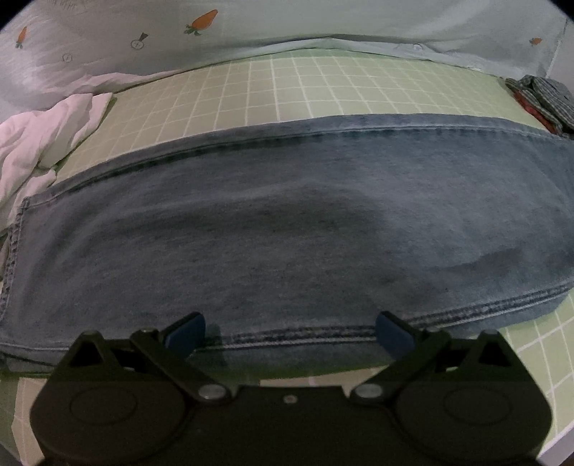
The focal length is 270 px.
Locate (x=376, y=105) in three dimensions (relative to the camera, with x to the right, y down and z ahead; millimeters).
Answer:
(109, -185, 296)

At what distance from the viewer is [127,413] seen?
41 millimetres

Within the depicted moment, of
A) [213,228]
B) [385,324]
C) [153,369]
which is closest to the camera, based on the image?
[153,369]

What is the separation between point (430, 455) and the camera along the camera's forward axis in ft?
0.106

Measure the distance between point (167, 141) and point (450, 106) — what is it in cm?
39.7

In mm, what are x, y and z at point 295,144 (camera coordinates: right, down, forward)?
(2, -91, 220)

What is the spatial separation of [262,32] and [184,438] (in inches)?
20.24

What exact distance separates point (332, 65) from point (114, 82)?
418 millimetres

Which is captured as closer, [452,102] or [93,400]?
[93,400]

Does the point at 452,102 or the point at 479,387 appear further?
the point at 452,102

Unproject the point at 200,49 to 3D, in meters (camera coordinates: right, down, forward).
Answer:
(-0.166, -0.356, 0.353)

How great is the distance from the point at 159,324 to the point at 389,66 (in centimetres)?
50.8

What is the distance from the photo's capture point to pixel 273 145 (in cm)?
22.0

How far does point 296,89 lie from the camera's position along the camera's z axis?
1.054 feet

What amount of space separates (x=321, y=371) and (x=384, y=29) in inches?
21.55

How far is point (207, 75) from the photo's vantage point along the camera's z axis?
371 millimetres

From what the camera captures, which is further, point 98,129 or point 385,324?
point 98,129

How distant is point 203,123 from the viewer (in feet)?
0.944

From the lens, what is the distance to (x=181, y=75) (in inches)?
15.29

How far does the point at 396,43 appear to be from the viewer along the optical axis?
1.242 ft

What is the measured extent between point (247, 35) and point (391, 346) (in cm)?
49.4

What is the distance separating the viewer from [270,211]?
18.4cm

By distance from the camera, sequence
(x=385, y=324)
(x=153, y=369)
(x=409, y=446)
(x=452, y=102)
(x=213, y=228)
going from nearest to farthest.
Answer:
(x=409, y=446) < (x=153, y=369) < (x=385, y=324) < (x=213, y=228) < (x=452, y=102)
